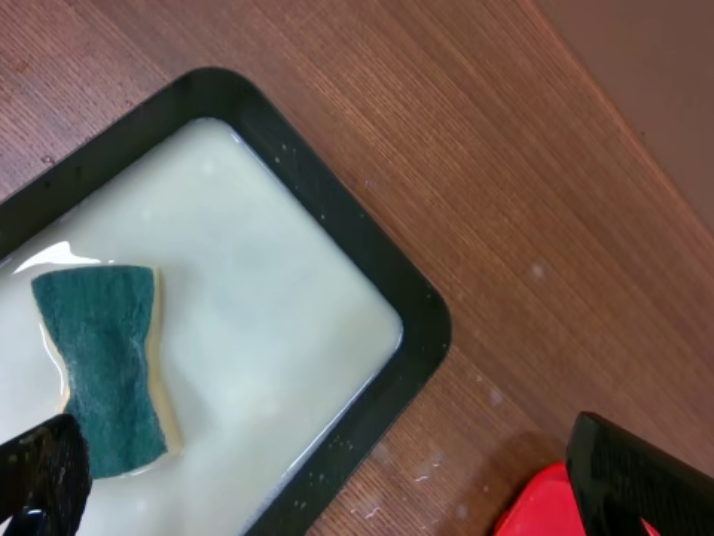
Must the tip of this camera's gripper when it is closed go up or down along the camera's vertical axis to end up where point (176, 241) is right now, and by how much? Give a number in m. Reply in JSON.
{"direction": "up", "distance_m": 0.048}

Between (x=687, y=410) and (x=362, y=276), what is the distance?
10.92 inches

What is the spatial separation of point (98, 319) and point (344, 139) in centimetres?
17.3

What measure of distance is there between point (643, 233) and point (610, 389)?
126 millimetres

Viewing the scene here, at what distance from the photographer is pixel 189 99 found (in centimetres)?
23.8

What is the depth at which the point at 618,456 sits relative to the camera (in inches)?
3.22

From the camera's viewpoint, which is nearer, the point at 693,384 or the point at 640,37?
the point at 640,37

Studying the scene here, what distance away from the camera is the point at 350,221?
25.5cm

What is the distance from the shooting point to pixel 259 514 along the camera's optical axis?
23.6 cm

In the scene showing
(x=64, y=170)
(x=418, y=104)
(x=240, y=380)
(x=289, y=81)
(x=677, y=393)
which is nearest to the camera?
(x=64, y=170)

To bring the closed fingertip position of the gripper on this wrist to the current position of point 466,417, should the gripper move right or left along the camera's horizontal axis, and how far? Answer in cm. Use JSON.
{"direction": "right", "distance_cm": 7.2}

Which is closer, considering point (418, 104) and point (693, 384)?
point (418, 104)

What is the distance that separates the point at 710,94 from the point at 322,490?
1.164ft

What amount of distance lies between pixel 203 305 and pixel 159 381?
42 mm

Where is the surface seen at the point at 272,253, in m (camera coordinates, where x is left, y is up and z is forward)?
(0.046, 0.008, 0.261)

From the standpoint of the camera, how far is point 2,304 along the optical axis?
0.21 meters

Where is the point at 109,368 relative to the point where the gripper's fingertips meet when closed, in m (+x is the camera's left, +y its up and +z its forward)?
(0.097, -0.008, 0.100)

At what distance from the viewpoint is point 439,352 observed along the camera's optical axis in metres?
0.25

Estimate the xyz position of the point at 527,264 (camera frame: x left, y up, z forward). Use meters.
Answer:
(-0.114, 0.003, 0.333)

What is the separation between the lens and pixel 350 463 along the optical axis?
0.25 meters

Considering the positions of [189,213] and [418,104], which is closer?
[189,213]

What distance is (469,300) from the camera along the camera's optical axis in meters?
0.31

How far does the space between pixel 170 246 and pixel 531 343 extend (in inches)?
9.18

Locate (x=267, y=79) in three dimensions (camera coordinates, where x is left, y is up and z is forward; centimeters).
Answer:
(5.3, 11.1, 28.2)

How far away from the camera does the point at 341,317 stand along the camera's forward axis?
27.0 cm

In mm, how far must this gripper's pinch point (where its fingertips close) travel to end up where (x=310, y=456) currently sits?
170

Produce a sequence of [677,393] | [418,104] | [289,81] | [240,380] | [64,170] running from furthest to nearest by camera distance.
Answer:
[677,393], [418,104], [289,81], [240,380], [64,170]
